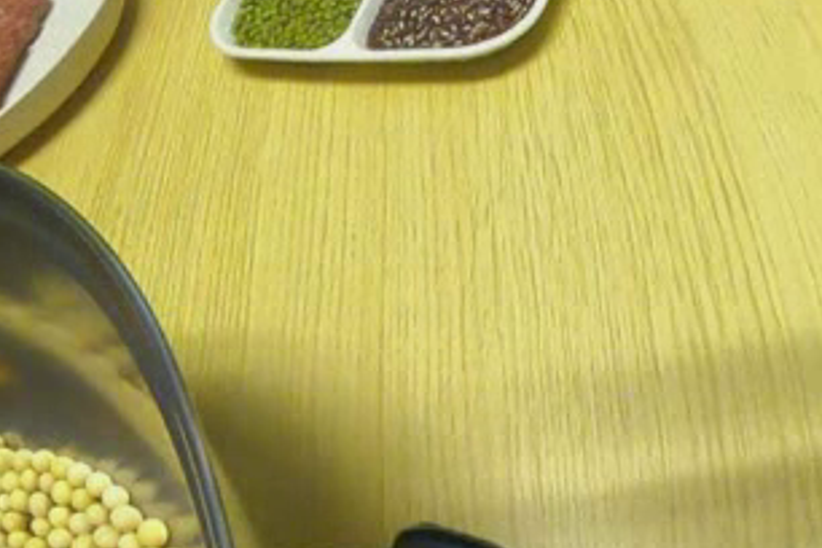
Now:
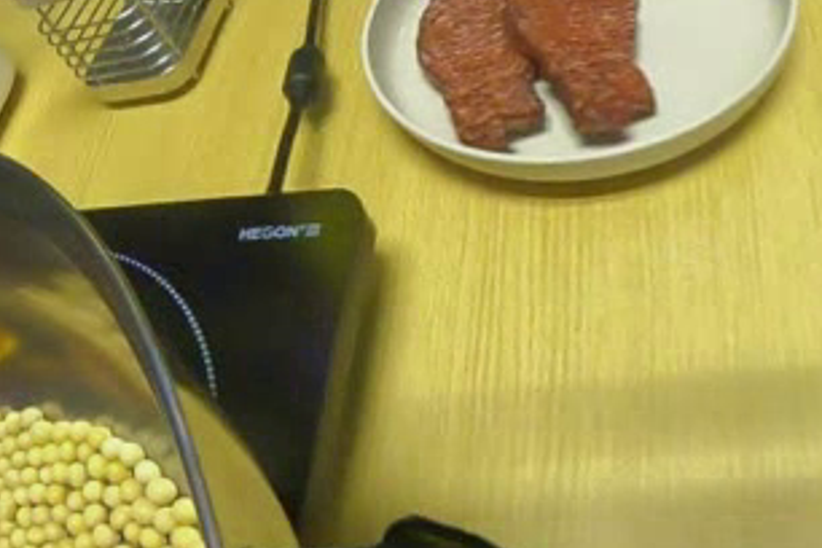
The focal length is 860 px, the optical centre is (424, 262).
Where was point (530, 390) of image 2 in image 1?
out of view
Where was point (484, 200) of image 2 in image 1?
out of view
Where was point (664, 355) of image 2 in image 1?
out of view
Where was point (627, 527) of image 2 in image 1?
out of view
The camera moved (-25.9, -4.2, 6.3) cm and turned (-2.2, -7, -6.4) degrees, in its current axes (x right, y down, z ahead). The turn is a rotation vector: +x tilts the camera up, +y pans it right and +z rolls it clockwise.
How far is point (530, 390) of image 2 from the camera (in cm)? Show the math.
Same point in image 1: out of view, so can't triangulate
Depth by eye ≈ 31.4 cm
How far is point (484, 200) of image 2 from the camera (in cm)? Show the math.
Same point in image 1: out of view, so can't triangulate
Depth by eye ≈ 37.3 cm
